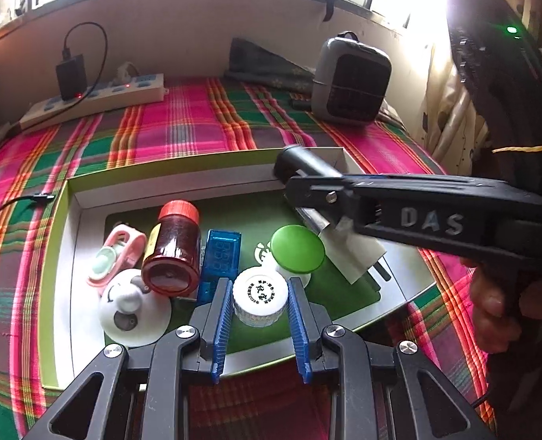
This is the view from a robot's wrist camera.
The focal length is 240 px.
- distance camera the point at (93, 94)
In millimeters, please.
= 257
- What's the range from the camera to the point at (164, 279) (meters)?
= 0.112
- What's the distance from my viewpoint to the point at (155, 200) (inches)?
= 7.0
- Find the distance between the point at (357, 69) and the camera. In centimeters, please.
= 27.3
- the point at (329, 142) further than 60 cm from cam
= no
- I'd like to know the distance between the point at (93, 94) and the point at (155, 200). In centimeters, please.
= 26.1
